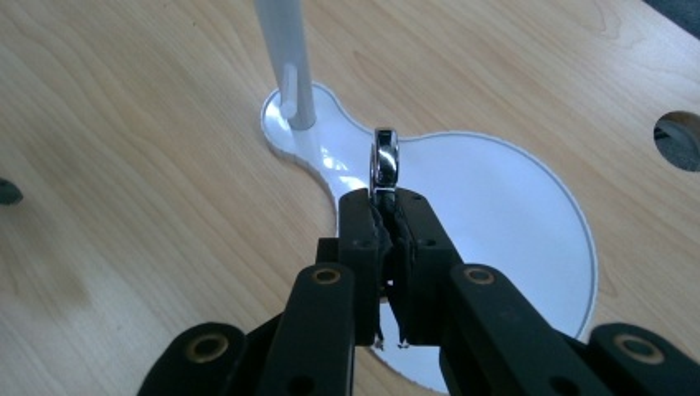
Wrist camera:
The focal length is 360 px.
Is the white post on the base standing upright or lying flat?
Standing upright

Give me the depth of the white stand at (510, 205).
The white stand at (510, 205) lies at roughly 240 millimetres from the camera.

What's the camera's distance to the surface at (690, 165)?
The surface at (690, 165) is at a depth of 269 millimetres.

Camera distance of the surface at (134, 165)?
From the look of it, the surface at (134, 165) is 257 millimetres from the camera.

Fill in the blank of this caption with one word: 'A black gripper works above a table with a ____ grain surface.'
Wood

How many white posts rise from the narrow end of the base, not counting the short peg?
There is one white post.

